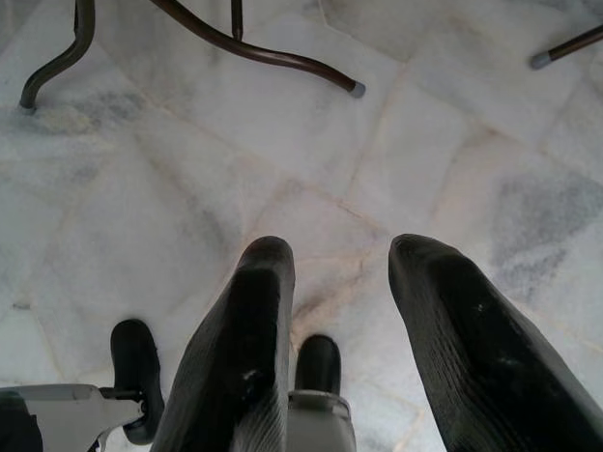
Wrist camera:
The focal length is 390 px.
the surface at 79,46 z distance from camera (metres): 0.589
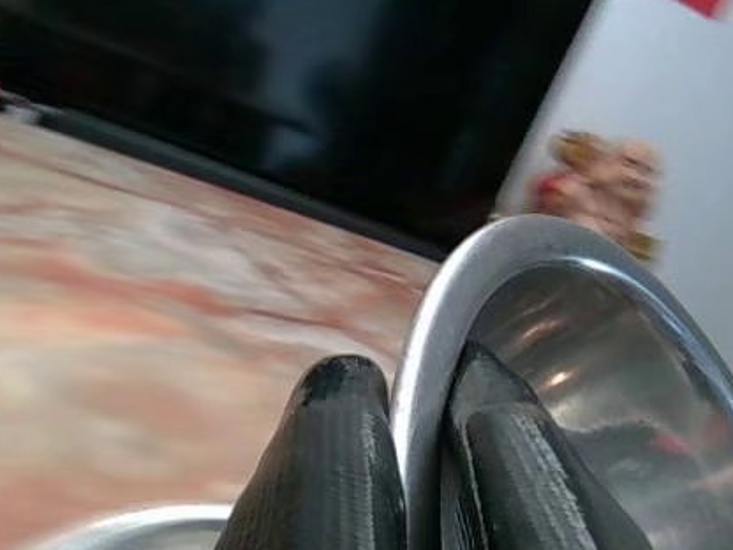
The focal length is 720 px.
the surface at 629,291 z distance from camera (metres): 0.153
